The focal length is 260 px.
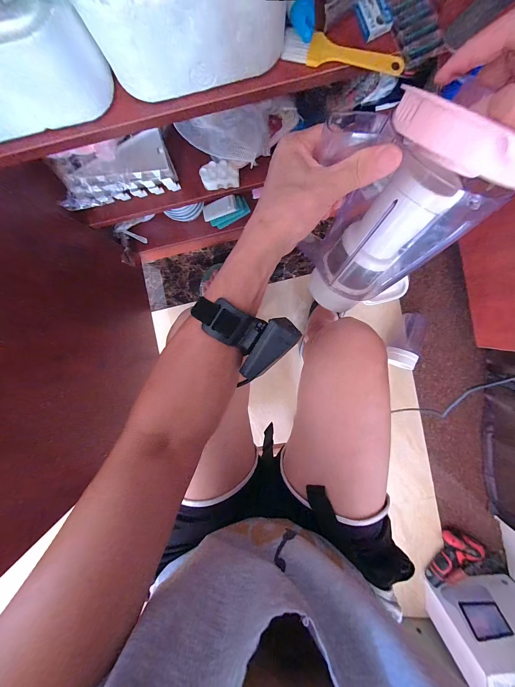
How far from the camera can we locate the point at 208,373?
0.840 ft

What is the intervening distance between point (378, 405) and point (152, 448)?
25.6cm

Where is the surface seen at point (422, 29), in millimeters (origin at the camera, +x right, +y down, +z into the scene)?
(179, -340, 280)

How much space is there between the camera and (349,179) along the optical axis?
0.22 m

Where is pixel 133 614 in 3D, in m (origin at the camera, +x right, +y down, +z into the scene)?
(-0.084, 0.184, 0.175)

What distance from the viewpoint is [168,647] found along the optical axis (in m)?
0.17

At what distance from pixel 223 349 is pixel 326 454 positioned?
21.3 cm

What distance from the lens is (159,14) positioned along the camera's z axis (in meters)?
0.21

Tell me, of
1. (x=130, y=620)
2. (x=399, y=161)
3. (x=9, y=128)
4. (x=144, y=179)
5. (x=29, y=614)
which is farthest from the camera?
(x=144, y=179)

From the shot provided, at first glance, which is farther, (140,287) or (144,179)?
(140,287)

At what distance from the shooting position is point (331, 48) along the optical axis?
11.16 inches

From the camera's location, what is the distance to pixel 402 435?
841 mm

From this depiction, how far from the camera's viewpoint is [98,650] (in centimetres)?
15.5

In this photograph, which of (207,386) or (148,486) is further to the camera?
(207,386)

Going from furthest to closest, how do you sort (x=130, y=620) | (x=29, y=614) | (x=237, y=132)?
(x=237, y=132) → (x=130, y=620) → (x=29, y=614)

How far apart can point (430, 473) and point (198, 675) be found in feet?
3.08

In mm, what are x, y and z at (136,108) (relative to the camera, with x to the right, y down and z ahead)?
(-144, -280, 308)

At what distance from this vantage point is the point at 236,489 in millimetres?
387

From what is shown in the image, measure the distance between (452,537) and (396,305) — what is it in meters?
0.79

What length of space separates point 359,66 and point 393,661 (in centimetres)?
53.4

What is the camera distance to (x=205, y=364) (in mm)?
252

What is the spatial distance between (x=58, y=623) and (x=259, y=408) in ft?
2.35
